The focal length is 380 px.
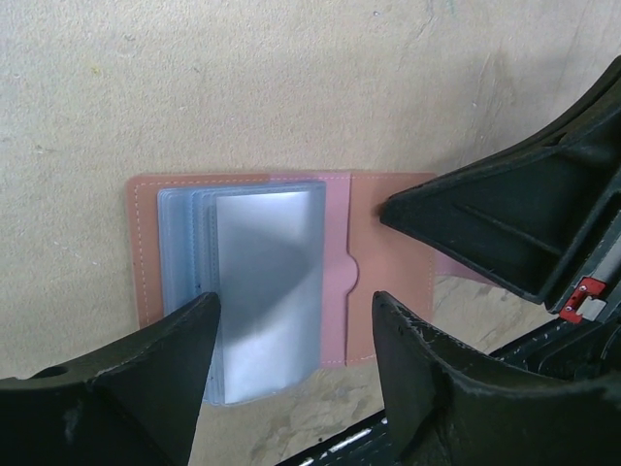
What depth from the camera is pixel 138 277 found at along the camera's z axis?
0.15 meters

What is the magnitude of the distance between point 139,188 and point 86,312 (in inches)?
2.12

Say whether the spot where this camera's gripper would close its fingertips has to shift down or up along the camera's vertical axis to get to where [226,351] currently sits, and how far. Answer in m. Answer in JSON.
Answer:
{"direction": "down", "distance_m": 0.025}

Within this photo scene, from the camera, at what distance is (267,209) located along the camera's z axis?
6.25 inches

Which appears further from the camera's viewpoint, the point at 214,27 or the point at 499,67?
the point at 499,67

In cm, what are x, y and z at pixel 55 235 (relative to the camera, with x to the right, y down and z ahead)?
(-9.7, 0.0, 13.9)

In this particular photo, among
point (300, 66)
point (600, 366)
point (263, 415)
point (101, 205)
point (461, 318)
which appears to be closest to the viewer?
point (101, 205)

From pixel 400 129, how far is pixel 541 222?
82mm

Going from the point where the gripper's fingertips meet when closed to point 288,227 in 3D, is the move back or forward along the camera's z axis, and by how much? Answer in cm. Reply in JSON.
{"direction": "forward", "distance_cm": 1.8}

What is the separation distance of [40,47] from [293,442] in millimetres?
216

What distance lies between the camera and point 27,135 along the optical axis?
12.9 cm

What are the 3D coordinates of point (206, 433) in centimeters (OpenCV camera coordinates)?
(-5.5, 9.8, 18.7)

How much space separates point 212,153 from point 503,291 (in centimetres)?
22.1

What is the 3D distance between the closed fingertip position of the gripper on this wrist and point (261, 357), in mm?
43

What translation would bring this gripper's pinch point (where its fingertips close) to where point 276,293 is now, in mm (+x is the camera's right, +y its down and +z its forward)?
(-9, 1, 21)

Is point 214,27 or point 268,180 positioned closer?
point 214,27

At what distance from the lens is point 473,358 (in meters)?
0.08

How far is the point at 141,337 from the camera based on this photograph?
0.09 metres

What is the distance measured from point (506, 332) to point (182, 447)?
0.25 metres

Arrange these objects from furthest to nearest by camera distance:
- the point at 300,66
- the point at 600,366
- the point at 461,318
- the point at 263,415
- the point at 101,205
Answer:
1. the point at 600,366
2. the point at 461,318
3. the point at 263,415
4. the point at 300,66
5. the point at 101,205

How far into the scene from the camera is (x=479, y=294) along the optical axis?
25.7 cm

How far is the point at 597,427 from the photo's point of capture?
38 millimetres

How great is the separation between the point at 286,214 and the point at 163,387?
90mm

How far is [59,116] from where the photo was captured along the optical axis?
5.17 inches

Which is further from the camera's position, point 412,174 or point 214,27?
point 412,174

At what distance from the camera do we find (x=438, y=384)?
2.91 inches

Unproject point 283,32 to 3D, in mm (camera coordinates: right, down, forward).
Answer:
(-13, -87, 159)
